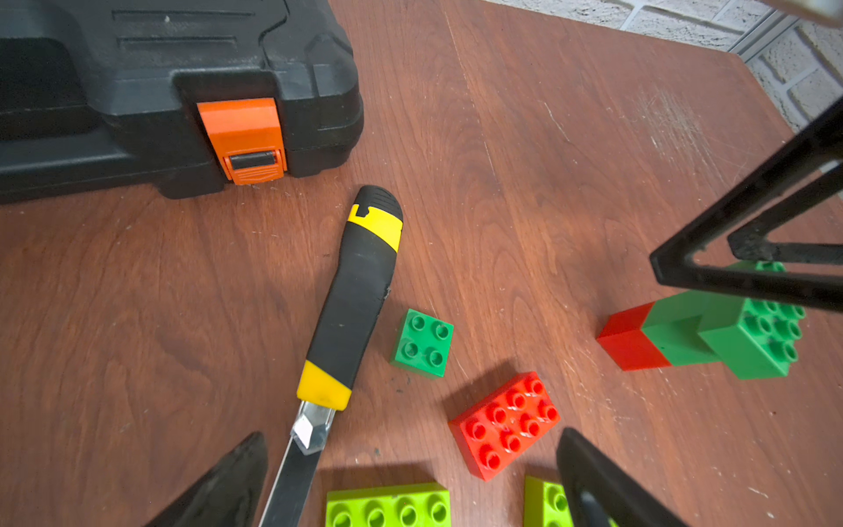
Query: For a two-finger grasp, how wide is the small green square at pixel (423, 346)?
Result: Around 3.3 centimetres.
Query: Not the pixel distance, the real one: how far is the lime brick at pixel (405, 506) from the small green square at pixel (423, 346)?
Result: Around 7.5 centimetres.
